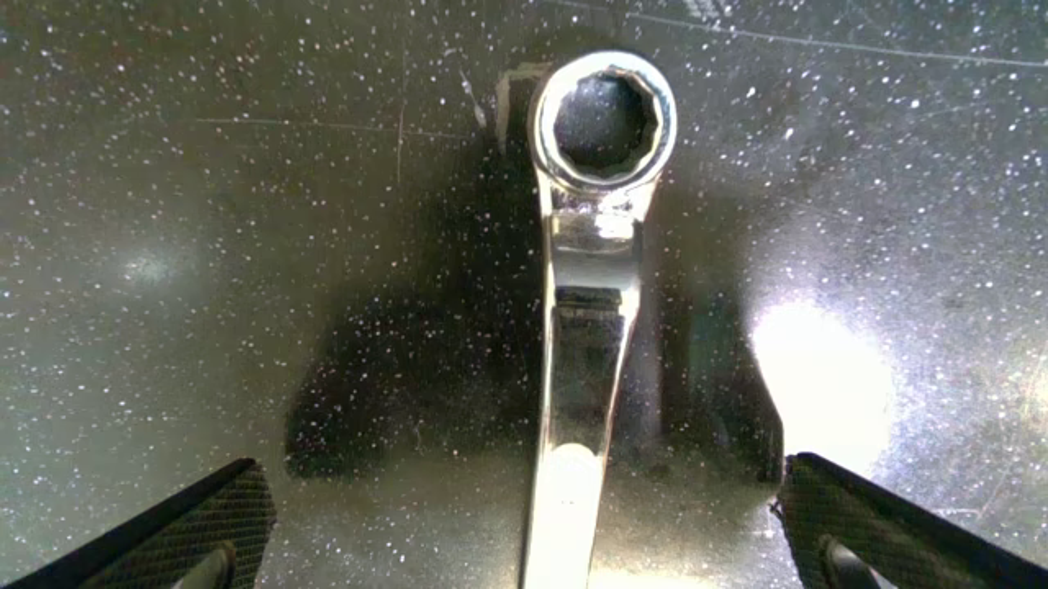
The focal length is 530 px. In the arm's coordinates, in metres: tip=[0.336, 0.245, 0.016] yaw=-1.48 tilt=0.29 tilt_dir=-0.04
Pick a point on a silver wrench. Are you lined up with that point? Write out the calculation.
Silver wrench: pixel (595, 203)
Spot straight below the gripper: (515, 472)
Offset right in the picture ≈ 0.013 m
Offset up in the picture ≈ 0.052 m
Picture right, in the arm's axes = (cos(yaw), sin(yaw)) = (cos(-1.48), sin(-1.48)) = (0.091, -0.996)
Picture up, in the arm's axes = (-sin(yaw), cos(yaw)) = (0.996, 0.091)
Move = offset right · picture right + offset up · picture up = 0.013 · (0.091, -0.996) + 0.052 · (0.996, 0.091) = (0.053, -0.008) m
Target = tip + move = (0.336, 0.245) + (0.053, -0.008) = (0.389, 0.237) m
Length of the move = √(0.053² + (-0.008)²) = 0.054 m
Lined up (within 0.02 m)? 0.054 ≥ 0.02, so no
